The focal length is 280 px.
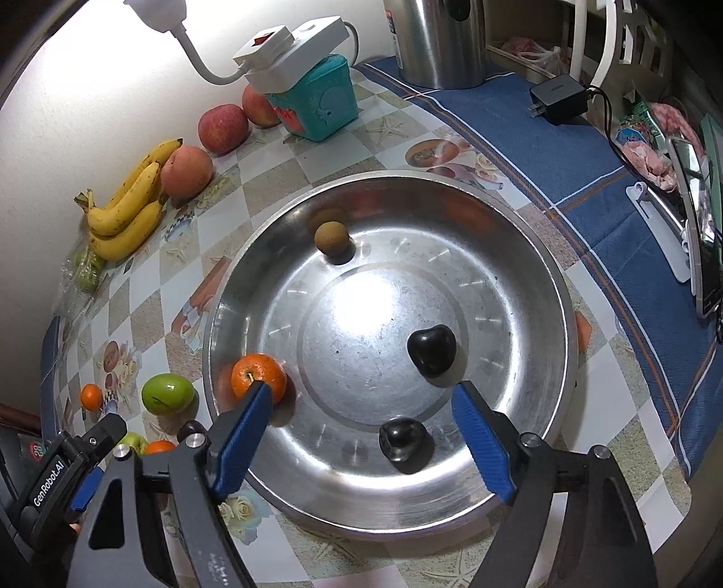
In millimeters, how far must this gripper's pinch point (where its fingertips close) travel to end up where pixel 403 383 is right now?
43

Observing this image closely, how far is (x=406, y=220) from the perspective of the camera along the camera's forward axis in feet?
0.630

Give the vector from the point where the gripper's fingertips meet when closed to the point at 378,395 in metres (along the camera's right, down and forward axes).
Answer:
(0.010, 0.015, 0.036)

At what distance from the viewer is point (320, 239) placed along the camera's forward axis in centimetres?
18.9

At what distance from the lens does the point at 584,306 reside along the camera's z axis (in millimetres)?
146

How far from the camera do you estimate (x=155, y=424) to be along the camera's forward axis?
197mm

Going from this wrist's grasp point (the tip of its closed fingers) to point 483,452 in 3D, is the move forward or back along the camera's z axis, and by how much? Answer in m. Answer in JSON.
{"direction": "back", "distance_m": 0.055}

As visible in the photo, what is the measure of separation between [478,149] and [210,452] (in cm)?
28.5

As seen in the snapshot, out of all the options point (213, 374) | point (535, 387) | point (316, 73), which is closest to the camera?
point (535, 387)

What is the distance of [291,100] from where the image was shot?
20.3 cm

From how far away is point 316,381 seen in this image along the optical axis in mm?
177

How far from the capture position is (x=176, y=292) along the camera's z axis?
0.778 feet

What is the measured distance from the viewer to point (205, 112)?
26.7 centimetres

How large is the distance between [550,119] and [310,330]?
339 millimetres

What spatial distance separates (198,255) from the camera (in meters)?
0.244

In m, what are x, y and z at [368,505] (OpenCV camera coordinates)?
(0.005, 0.110, 0.130)

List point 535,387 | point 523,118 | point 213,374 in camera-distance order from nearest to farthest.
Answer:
point 535,387 < point 213,374 < point 523,118

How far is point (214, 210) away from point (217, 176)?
68 mm

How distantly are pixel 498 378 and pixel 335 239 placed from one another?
14.0 cm

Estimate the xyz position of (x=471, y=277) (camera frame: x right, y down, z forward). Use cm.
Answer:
(7.4, -2.3, 17.3)

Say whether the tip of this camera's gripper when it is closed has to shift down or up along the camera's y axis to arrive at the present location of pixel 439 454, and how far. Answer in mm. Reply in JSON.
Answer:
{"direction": "down", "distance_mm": 48}

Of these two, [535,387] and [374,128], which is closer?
[535,387]

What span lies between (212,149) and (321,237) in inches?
10.26

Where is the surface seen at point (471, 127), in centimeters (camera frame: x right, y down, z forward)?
(11.4, -18.8, 22.1)

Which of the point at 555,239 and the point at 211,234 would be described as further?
the point at 211,234

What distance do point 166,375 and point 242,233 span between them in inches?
5.64

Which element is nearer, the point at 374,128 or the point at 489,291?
the point at 489,291
